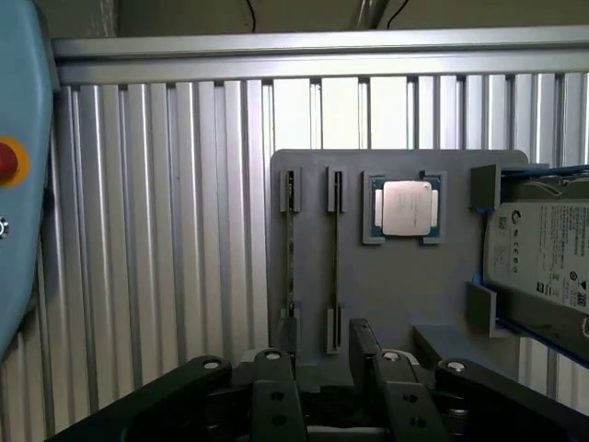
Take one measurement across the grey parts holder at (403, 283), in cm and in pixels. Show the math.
Physical span ≈ 17.3 cm
Edges: (269, 267), (480, 267)
Span in the image = 480 − 269 = 211 px
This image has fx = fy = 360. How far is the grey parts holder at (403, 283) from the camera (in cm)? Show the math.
Distance from the camera = focal length × physical span ÷ span in the image = 360 × 17.3 ÷ 211 = 29.5 cm
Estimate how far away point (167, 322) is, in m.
0.31
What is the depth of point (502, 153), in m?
0.29
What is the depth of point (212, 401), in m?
0.09
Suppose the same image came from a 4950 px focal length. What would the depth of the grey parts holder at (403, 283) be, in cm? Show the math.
Distance from the camera = focal length × physical span ÷ span in the image = 4950 × 17.3 ÷ 211 = 405.9 cm
